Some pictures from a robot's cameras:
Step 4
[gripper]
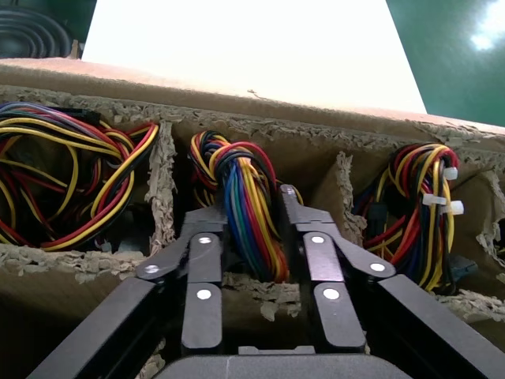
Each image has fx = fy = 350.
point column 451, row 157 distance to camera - 16.4 cm
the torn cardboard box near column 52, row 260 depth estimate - 13.6 cm
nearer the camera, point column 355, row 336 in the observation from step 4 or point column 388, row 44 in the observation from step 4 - Point column 355, row 336 in the observation from step 4
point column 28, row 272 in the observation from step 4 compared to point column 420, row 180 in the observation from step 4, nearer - Point column 28, row 272 in the observation from step 4
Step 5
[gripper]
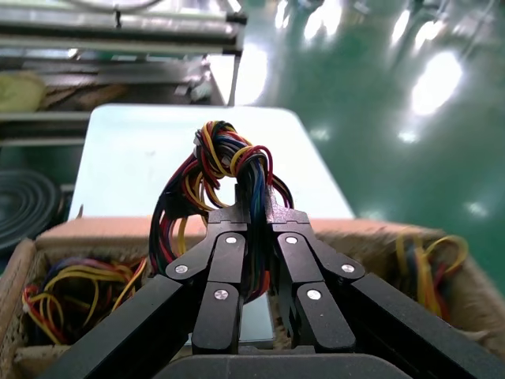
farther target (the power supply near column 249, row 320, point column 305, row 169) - Point column 305, row 169
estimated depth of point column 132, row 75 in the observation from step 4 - 17.6 cm
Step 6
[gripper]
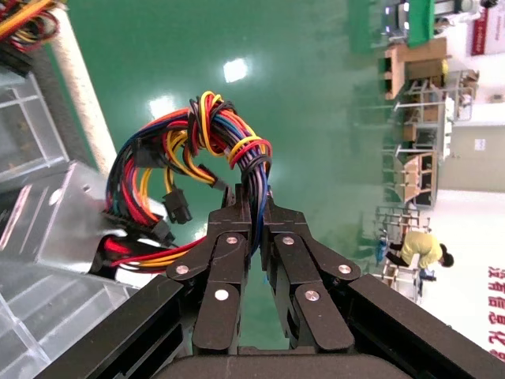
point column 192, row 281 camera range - 9.9 cm
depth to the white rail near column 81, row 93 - 38.6 cm
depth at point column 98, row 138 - 42.2 cm
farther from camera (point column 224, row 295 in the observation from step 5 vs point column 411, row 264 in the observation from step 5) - Point column 411, row 264 in the observation from step 5
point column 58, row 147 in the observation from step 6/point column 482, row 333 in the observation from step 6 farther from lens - Point column 482, row 333 in the observation from step 6
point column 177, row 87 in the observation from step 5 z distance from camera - 174.7 cm
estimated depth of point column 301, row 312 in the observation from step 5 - 8.6 cm
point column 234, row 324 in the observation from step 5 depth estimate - 8.0 cm
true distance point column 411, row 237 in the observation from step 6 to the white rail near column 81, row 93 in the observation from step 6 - 556.5 cm
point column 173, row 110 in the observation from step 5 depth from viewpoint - 98.1 cm
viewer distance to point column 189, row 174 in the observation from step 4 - 18.9 cm
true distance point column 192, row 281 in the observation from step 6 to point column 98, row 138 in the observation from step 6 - 38.0 cm
